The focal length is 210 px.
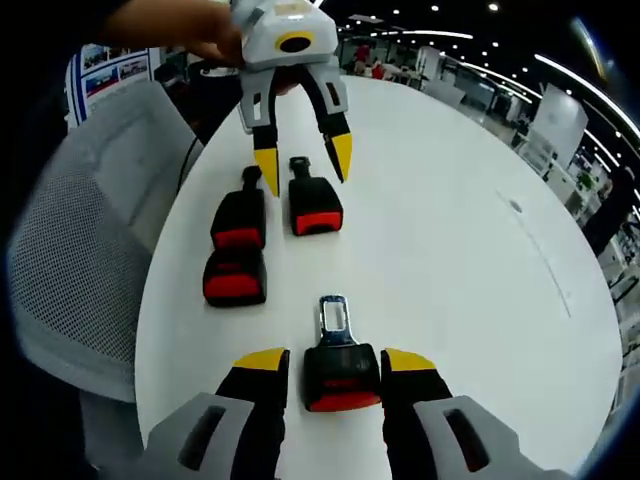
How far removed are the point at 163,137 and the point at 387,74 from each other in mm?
5278

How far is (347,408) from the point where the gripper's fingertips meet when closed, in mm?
49

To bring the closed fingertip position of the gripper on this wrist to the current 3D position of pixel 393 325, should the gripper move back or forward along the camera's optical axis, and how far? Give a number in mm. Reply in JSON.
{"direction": "forward", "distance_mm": 44}

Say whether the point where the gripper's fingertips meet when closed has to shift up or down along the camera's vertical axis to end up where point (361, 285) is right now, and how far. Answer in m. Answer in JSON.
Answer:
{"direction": "up", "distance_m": 0.026}

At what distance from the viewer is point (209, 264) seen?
0.515 ft

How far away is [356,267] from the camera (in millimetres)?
204

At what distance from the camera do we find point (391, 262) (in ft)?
0.690

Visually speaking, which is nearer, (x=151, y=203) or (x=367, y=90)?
(x=151, y=203)

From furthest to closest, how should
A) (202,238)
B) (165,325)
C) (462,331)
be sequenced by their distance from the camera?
(202,238) > (462,331) > (165,325)

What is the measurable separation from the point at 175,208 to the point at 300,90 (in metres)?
0.752

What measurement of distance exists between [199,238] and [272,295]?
113mm

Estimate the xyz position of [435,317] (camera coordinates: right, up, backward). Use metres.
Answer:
(0.104, -0.067, -0.175)

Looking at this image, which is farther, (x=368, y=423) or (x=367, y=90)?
(x=367, y=90)

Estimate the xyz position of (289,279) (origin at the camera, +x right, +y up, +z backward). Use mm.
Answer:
(-33, -30, -190)

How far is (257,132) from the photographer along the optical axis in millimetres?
167

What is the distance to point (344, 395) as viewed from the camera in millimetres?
108

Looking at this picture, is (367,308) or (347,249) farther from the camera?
(347,249)

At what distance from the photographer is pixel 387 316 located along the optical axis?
17.5 cm

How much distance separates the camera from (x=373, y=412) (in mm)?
123

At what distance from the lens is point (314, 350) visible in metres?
0.132

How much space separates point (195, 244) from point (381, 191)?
24.7 cm

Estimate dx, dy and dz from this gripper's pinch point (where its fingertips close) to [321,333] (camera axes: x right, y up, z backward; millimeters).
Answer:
(-8, -8, -36)

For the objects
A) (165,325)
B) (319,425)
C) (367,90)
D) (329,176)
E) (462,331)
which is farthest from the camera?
(367,90)

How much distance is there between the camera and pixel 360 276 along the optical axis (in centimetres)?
19.7

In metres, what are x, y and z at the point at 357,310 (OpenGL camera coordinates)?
(0.027, -0.055, -0.176)

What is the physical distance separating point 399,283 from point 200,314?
0.620ft

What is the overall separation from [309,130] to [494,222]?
402mm
